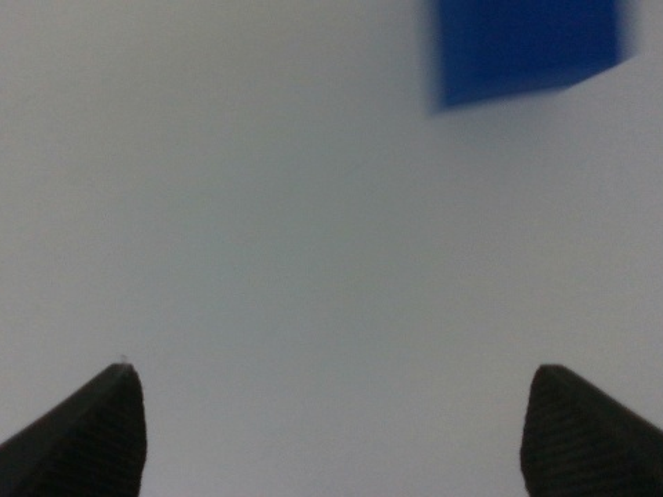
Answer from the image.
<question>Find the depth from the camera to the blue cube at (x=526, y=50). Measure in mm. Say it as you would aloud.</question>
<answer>one hundred ninety millimetres</answer>
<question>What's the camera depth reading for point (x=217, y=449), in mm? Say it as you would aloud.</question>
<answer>two hundred sixty-two millimetres</answer>
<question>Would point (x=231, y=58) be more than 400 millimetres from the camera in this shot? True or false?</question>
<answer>false</answer>
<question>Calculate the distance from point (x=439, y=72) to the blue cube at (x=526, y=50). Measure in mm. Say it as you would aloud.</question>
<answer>fifty-four millimetres</answer>
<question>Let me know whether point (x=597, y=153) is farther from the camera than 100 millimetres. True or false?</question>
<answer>true</answer>
